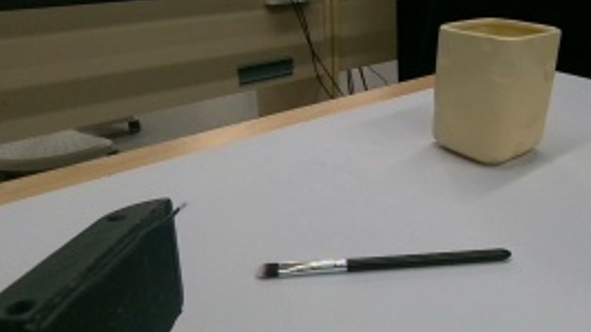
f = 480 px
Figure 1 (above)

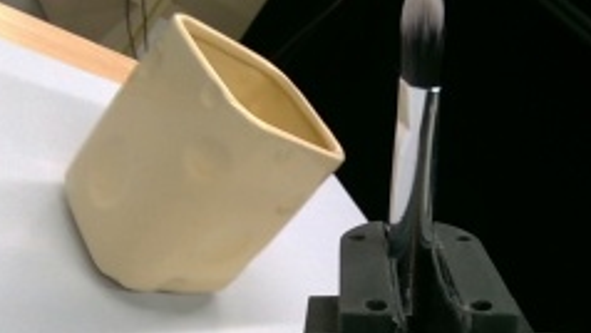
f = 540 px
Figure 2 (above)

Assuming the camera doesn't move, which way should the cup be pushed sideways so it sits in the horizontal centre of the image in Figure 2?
right
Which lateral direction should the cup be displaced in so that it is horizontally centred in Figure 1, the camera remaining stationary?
left
